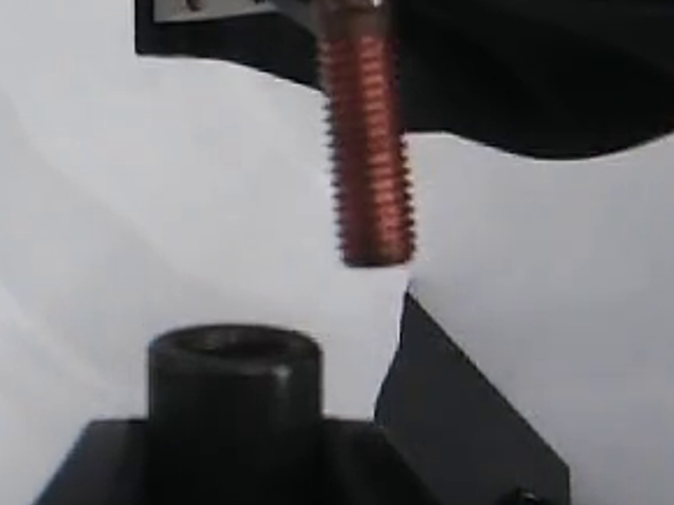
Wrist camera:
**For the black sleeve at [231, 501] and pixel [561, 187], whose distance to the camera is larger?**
pixel [561, 187]

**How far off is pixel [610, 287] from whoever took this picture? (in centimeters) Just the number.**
70

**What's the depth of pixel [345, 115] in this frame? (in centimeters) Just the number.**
17

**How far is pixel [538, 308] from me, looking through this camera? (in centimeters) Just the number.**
71

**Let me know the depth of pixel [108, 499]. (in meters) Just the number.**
0.10

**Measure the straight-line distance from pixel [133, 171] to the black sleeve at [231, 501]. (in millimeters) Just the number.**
439

